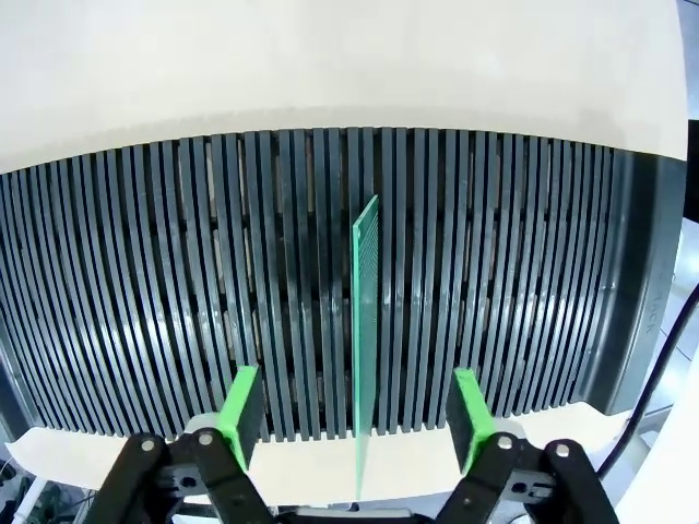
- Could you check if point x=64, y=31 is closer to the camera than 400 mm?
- Yes
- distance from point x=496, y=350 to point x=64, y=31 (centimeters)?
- 32.5 cm
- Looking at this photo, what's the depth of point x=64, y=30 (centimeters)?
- 15.2 cm
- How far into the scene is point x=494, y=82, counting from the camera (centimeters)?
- 19.1 cm
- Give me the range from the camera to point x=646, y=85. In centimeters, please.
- 19.6 cm
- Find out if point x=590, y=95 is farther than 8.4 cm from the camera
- Yes
